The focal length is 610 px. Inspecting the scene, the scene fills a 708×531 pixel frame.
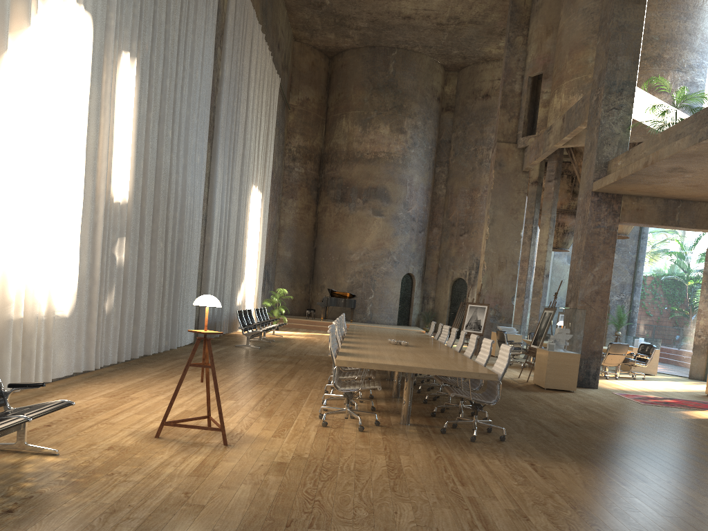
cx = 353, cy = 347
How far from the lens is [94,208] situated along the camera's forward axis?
7.91 metres

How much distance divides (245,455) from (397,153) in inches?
868

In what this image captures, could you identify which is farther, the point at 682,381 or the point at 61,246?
the point at 682,381

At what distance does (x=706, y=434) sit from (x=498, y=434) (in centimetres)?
330

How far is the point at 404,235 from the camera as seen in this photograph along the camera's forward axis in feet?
83.9

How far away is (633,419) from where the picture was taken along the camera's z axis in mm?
8792

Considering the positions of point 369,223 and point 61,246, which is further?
point 369,223

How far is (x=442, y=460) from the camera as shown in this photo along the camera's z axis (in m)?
5.45

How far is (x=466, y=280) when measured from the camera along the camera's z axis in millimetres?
25783

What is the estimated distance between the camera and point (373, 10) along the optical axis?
71.0ft

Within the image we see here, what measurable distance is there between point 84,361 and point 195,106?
6134 mm

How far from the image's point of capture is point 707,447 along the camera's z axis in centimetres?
719

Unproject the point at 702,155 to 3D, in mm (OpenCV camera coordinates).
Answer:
(4969, -2747, 8674)

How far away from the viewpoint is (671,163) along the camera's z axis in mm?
9271

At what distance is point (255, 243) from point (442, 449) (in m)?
14.7

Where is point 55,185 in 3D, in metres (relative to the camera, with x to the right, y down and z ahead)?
(-3.33, -1.81, 6.78)

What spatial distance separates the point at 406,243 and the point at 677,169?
16.4m

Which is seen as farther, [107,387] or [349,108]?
[349,108]

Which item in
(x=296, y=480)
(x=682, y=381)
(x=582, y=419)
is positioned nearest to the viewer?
(x=296, y=480)

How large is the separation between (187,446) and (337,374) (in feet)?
5.94

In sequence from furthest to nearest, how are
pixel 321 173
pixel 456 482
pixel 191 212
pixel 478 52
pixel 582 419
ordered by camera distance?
pixel 321 173 > pixel 478 52 > pixel 191 212 > pixel 582 419 > pixel 456 482

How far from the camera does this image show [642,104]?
42.9ft

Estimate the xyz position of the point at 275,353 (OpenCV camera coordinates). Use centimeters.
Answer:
(-171, 13, 1325)
